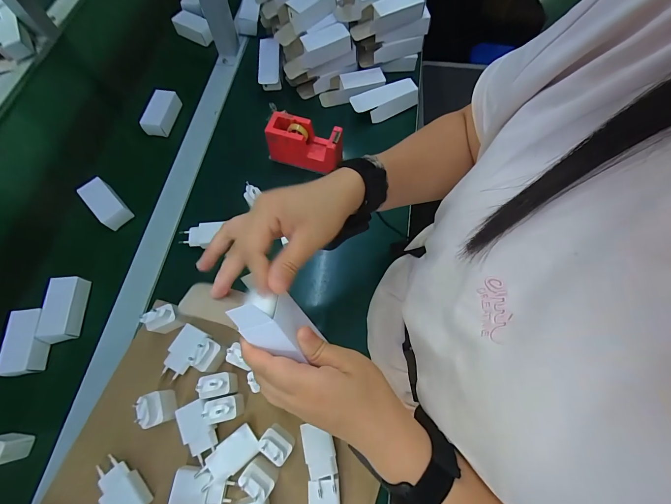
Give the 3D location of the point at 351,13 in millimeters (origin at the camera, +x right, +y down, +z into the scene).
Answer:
(31, -451, 580)

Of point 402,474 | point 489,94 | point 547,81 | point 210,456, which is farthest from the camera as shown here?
point 210,456

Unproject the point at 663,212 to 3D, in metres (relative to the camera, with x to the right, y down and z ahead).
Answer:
(0.138, -0.016, 0.128)

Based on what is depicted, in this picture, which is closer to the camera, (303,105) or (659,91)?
(659,91)

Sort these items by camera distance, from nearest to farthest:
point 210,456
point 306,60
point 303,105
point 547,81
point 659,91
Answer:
point 659,91 → point 547,81 → point 210,456 → point 306,60 → point 303,105

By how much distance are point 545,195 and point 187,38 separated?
34.67 inches

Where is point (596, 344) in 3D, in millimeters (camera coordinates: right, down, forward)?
(116, 41, 136)

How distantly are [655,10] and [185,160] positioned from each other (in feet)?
2.402

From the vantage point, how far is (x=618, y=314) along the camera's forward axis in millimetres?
133

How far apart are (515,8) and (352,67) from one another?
1154 millimetres

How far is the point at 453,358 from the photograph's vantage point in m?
0.210

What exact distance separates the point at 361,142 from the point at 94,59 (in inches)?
27.35

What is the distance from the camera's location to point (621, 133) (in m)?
0.143

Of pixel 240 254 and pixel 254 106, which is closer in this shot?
pixel 240 254

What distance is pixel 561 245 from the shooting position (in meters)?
0.160

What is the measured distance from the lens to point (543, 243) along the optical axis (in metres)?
0.167

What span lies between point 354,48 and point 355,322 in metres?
0.539

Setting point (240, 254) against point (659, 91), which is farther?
point (240, 254)

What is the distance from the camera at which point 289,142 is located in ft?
1.726

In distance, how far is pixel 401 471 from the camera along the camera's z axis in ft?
0.731

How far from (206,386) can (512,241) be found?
1.241 ft

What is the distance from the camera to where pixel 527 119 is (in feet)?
0.625

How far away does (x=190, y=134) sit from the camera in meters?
0.664
